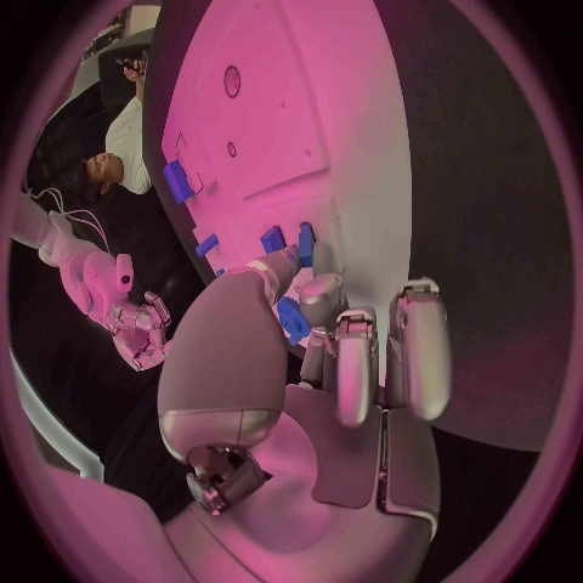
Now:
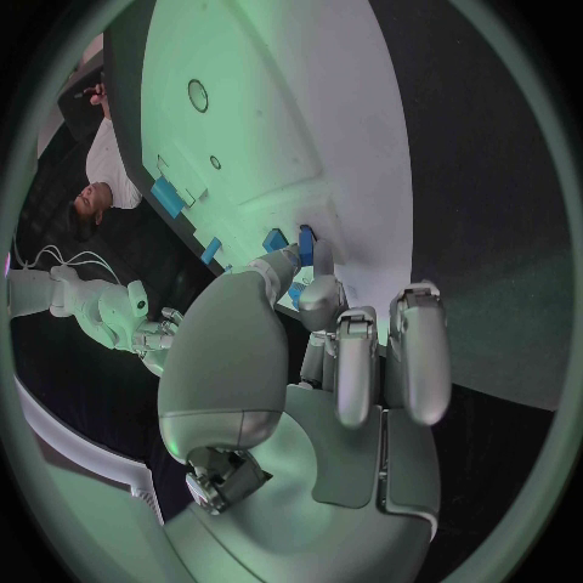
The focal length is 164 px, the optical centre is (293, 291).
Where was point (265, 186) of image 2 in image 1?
[274, 177]
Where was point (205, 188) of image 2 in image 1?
[215, 179]
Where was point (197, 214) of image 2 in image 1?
[201, 207]
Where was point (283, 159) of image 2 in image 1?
[296, 150]
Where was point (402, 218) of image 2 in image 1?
[400, 220]
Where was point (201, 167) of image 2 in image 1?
[217, 153]
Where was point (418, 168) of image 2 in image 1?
[416, 170]
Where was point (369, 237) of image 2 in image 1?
[368, 241]
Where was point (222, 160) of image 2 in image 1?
[239, 148]
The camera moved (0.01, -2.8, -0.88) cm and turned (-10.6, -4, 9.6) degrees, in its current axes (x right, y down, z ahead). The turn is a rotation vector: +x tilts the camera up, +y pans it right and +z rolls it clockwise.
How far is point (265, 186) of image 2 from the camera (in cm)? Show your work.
In image 1: (274, 177)
Lens distortion: too large to triangulate
Depth ≈ 11.6 cm
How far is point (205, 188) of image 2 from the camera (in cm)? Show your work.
In image 1: (215, 179)
Lens distortion: too large to triangulate
Depth ≈ 17.2 cm
